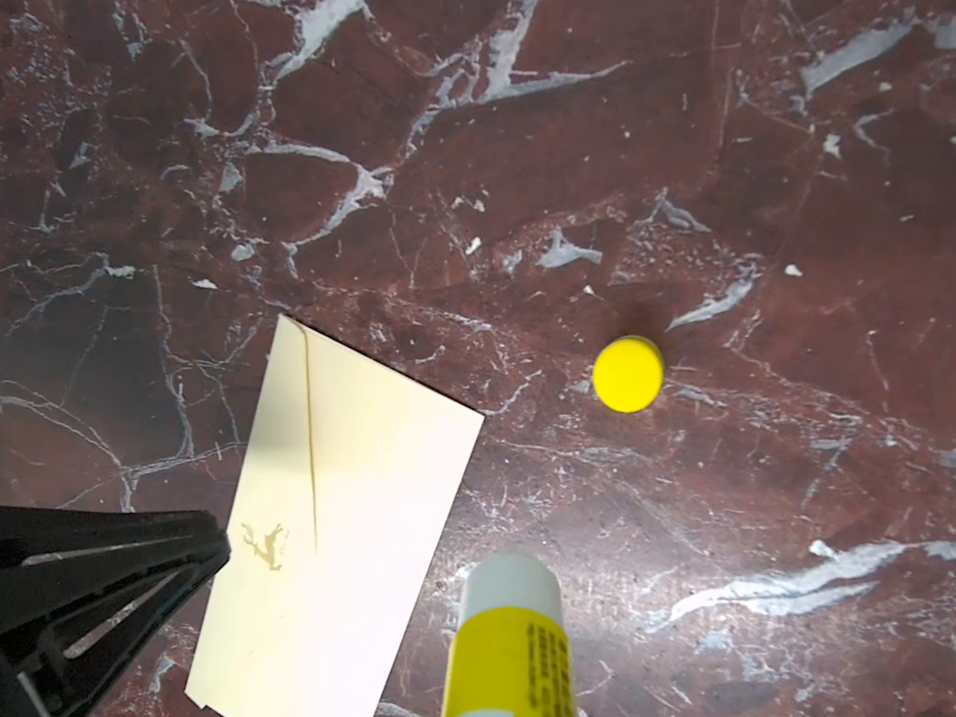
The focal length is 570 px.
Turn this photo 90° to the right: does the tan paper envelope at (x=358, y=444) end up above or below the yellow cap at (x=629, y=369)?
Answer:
above
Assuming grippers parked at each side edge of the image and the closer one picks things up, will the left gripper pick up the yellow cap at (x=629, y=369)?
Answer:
no
